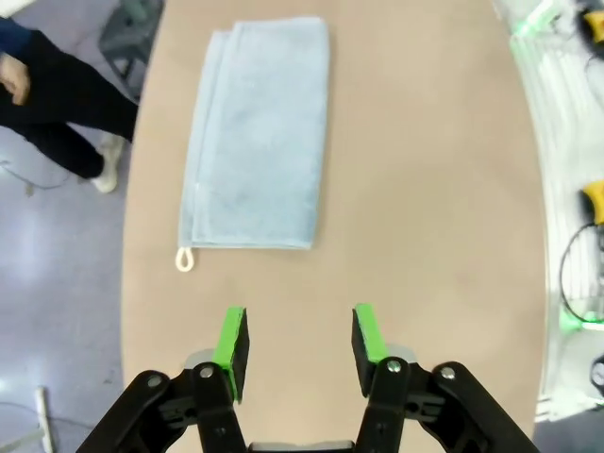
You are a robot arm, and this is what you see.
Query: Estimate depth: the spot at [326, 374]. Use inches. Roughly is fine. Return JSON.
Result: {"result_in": 16}
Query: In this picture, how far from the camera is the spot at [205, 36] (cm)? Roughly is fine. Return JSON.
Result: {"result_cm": 48}
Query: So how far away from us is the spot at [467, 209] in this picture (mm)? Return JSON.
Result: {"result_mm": 415}
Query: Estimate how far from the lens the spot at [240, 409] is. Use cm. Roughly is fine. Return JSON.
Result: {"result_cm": 40}
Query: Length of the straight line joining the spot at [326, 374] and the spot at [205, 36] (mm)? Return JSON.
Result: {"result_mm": 534}
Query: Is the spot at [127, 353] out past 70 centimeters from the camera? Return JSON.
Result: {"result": false}
